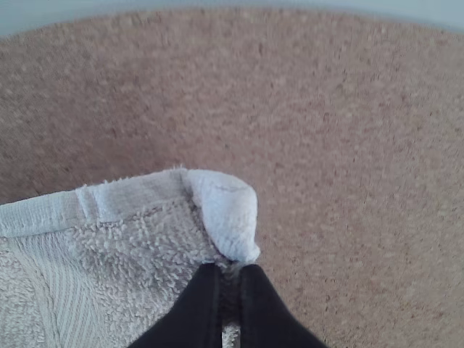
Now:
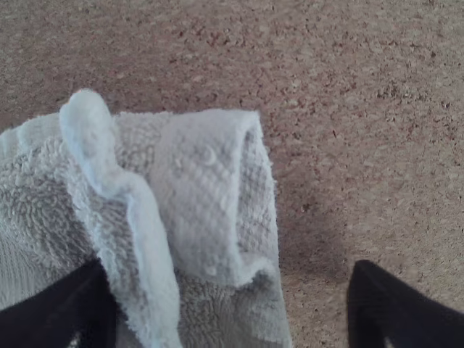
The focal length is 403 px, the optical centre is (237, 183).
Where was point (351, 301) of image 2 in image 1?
on the gripper
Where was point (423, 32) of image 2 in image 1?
[427, 338]
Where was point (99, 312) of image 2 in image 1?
on the gripper
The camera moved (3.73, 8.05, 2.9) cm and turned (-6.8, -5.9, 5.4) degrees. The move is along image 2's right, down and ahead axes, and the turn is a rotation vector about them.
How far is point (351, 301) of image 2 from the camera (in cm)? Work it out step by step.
Same point in image 1: it moves with the camera, so can't triangulate
Depth by eye ~ 9.6 cm
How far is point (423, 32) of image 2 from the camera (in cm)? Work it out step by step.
Same point in image 1: (427, 338)
Lens distortion: too large to triangulate
Depth by eye ~ 9.5 cm
